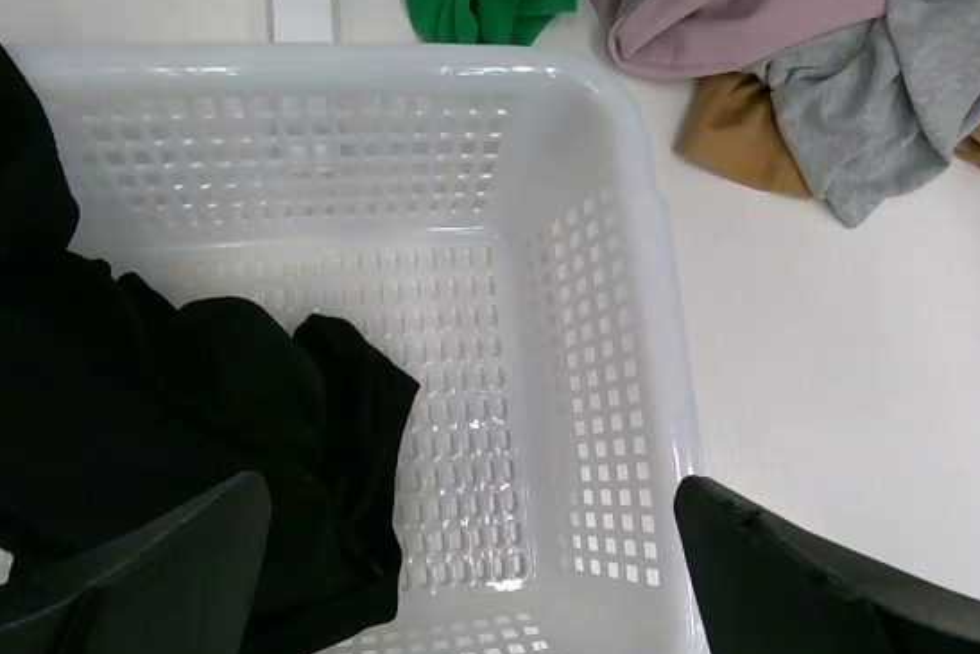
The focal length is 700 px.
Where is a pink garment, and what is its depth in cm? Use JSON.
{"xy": [685, 18], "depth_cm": 36.4}
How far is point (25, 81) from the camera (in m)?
0.238
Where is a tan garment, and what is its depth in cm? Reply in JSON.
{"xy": [728, 135], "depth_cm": 38.9}
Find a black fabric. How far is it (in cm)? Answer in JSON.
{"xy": [79, 407], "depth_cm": 24.3}
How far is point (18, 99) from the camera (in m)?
0.239
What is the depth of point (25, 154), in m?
0.254
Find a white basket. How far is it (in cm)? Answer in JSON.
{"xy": [457, 201], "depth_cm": 34.4}
